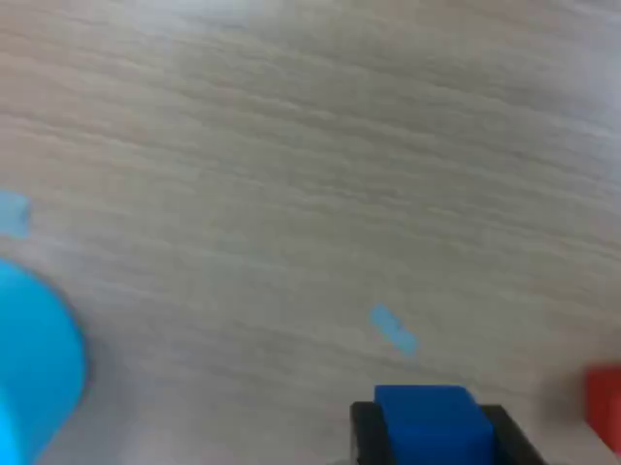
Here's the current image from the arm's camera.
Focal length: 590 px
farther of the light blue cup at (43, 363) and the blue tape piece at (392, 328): The blue tape piece.
